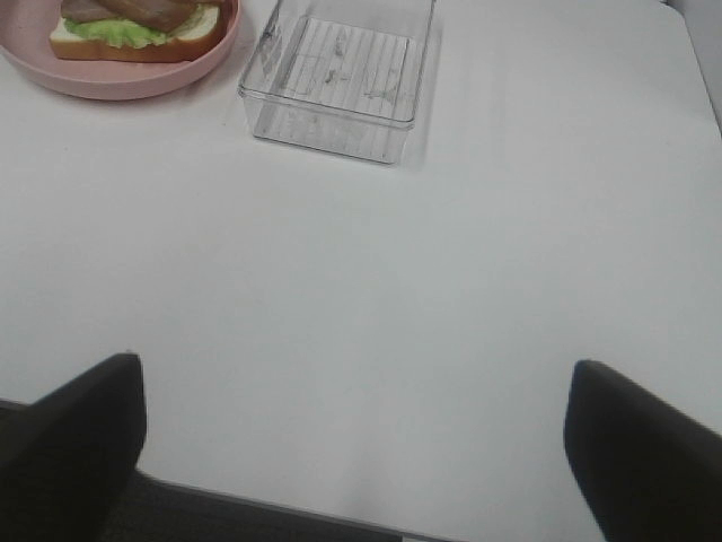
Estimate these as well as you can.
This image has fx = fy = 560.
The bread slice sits 428 mm from the gripper's fingertips.
